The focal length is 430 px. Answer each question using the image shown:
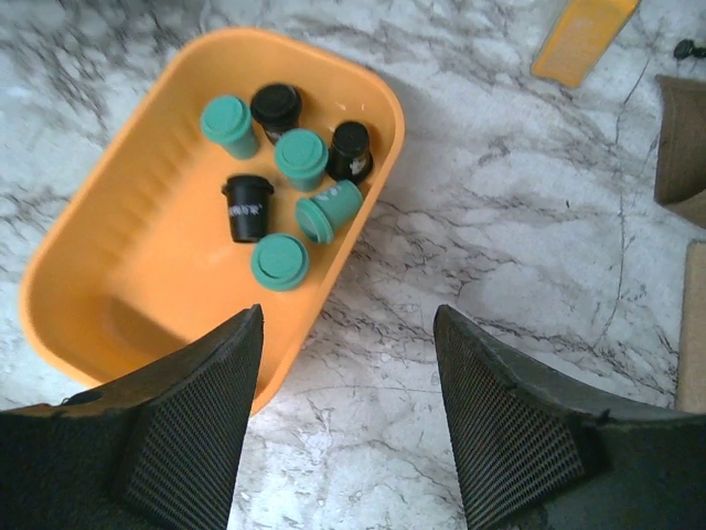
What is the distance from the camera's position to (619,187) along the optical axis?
1.075ft

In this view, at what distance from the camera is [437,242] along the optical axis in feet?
1.04

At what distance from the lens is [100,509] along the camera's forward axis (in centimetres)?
6.1

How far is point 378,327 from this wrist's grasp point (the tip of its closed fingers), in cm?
15.6

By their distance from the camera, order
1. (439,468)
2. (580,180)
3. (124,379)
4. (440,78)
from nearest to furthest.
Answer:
(124,379)
(439,468)
(580,180)
(440,78)

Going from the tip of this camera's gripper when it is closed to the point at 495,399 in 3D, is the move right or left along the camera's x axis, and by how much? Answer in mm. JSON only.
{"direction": "right", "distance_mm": 34}

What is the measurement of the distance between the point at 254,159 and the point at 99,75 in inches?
6.25

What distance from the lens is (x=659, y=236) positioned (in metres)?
0.32

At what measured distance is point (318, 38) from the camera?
367 mm

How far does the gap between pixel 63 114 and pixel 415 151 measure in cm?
28.6

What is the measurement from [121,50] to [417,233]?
0.29 meters

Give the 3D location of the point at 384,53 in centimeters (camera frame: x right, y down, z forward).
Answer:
(2.5, -17.9, 36.2)

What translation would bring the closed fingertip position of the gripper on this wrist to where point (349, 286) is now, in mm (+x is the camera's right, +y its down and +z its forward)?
(1, -4, 160)

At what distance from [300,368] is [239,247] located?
9.6cm

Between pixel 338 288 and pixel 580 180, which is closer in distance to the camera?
pixel 338 288

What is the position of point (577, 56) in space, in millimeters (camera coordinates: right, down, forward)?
(165, -156, 319)

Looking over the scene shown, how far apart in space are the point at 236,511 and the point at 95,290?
6.82 inches

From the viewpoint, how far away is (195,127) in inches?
12.64

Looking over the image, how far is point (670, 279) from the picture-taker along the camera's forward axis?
308 millimetres

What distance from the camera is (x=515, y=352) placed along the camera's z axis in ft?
0.33

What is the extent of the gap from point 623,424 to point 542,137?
0.34m

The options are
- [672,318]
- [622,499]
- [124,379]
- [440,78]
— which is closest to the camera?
[622,499]

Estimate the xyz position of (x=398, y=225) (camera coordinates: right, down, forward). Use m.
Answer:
(0.032, -0.031, 0.321)

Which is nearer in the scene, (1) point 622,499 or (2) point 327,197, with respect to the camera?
(1) point 622,499

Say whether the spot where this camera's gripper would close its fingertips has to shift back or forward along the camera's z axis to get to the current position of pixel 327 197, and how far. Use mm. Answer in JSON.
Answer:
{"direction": "forward", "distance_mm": 143}

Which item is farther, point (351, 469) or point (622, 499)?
point (351, 469)

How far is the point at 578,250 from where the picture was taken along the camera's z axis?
0.32 m
